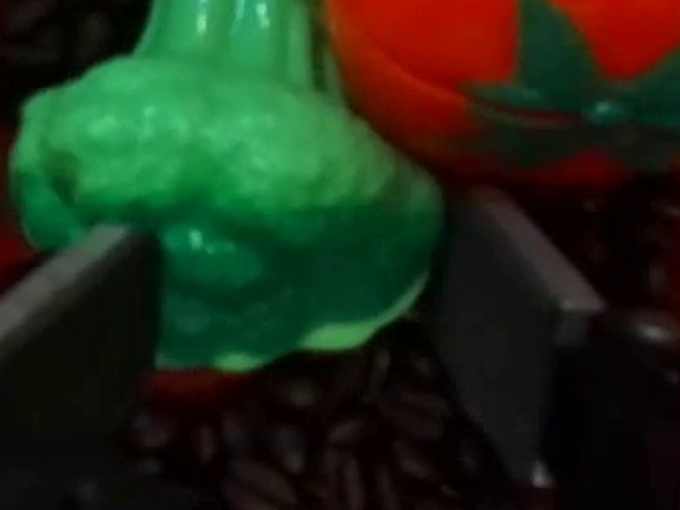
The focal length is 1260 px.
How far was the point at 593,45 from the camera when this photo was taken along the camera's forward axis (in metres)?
0.134

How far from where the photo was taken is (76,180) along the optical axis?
14.1 centimetres

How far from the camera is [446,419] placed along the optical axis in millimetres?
186

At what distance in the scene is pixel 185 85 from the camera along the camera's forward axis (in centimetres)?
14.0

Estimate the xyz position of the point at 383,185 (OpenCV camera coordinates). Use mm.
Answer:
(5, -8, 149)

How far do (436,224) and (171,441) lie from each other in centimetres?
6.7

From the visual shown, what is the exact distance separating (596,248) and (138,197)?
0.238ft

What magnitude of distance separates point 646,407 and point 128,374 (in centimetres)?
4.5

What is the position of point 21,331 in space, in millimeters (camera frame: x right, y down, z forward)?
(-31, 8, 122)

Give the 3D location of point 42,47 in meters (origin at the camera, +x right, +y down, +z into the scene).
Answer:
(-0.040, -0.028, 0.169)

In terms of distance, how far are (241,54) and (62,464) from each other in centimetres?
5.7

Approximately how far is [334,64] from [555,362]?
4.0 centimetres

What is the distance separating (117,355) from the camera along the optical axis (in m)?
0.121

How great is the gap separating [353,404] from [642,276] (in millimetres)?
43

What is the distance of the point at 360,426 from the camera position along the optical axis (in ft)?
0.609

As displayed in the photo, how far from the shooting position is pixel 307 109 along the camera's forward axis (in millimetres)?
142

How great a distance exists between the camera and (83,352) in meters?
0.121

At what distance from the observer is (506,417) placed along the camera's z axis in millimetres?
155
